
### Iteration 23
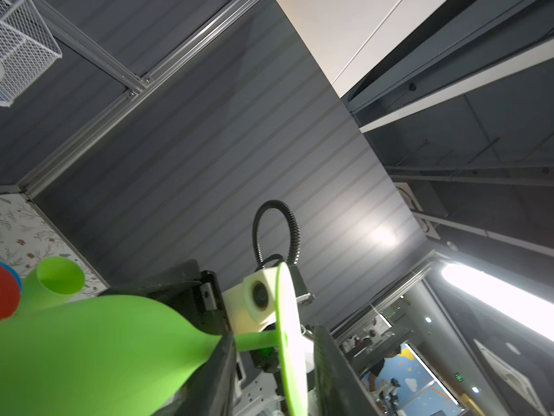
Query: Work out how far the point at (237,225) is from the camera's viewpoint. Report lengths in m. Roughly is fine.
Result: 0.79 m
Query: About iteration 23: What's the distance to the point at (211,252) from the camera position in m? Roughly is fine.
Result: 0.79 m

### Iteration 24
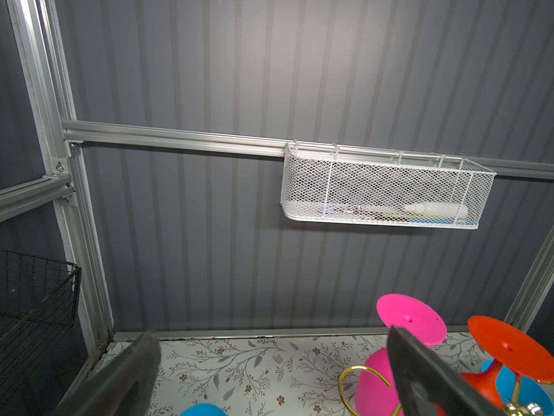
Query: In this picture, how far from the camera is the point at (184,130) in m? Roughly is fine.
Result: 0.46 m
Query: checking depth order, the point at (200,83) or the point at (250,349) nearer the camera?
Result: The point at (200,83)
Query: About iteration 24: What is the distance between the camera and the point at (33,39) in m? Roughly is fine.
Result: 0.37 m
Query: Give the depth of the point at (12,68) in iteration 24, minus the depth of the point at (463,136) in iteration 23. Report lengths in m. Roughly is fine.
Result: -2.37 m
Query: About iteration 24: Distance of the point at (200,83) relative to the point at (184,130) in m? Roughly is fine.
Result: 0.09 m
